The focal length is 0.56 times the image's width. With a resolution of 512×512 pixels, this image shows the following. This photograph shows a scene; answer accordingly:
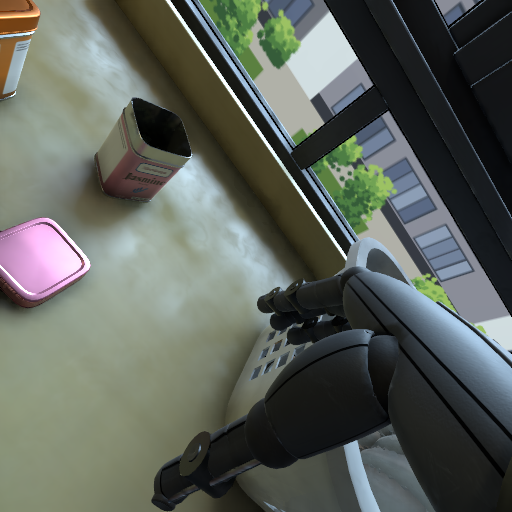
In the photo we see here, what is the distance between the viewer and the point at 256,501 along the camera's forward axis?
36.8cm

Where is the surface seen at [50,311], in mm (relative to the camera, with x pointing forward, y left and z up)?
(305, 210, -57)

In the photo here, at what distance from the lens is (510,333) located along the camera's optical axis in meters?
1.487

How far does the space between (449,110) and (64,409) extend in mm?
659

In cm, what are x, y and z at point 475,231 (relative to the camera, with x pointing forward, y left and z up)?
(63.1, -46.5, 5.2)

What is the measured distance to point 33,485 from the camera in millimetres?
247

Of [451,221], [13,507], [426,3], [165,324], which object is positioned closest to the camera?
[13,507]

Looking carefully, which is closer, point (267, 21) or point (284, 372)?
point (284, 372)

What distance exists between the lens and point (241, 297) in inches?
20.17

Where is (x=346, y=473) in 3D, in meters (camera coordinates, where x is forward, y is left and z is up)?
(0.200, -0.061, -0.146)

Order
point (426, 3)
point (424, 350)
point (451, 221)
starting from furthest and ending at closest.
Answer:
point (451, 221)
point (426, 3)
point (424, 350)

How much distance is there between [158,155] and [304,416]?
1.147ft

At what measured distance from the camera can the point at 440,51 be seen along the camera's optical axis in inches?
20.43

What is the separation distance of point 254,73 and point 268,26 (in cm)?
18.3

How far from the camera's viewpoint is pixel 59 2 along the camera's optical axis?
19.21 inches

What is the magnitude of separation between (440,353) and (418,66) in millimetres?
567

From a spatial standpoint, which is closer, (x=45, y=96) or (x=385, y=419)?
(x=385, y=419)

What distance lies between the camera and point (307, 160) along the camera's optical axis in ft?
2.299

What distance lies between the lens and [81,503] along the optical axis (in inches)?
10.36

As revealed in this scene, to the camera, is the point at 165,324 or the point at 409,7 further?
the point at 409,7

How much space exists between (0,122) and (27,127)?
0.026 meters

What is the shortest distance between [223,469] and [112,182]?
0.379m

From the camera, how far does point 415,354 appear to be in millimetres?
67
